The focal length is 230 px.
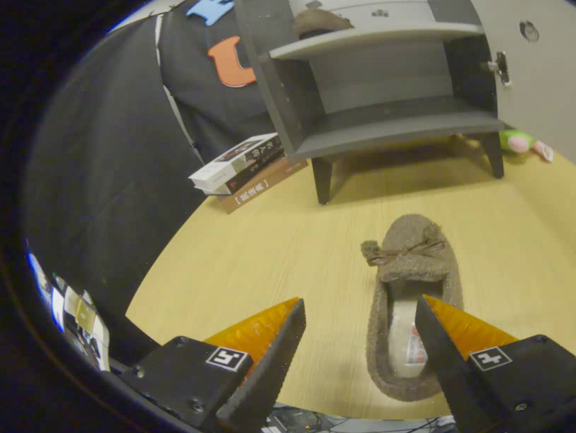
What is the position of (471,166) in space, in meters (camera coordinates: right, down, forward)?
(0.375, -0.125, 0.350)

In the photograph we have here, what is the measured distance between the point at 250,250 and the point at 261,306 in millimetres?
149

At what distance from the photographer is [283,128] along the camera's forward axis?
35.4 centimetres

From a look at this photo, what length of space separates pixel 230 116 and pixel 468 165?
861 mm

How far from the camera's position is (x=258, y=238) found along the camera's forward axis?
456 millimetres

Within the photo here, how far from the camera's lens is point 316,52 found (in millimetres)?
347

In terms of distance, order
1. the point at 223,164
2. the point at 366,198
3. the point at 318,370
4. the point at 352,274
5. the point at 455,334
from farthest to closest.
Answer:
the point at 223,164 → the point at 366,198 → the point at 352,274 → the point at 318,370 → the point at 455,334

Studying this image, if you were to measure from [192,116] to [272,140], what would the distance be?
540mm

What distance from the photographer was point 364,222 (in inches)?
14.24

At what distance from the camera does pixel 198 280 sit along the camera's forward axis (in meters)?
0.43

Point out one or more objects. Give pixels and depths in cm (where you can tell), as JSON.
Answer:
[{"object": "fuzzy brown slipper", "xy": [411, 266]}, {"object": "pale panel", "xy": [569, 110]}, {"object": "brown shoe", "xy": [321, 22]}, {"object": "hinge", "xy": [500, 68], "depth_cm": 13.5}, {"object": "wooden tabletop", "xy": [533, 238], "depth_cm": 16.5}]

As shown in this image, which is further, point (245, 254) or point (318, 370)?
point (245, 254)

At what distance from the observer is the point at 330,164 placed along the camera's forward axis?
0.44 meters

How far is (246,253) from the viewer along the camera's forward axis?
16.99 inches

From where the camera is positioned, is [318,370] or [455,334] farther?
[318,370]

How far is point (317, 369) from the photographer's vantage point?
196 millimetres

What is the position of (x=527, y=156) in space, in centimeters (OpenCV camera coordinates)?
(52.4, -16.4, 27.6)

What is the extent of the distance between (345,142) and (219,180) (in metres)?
0.34
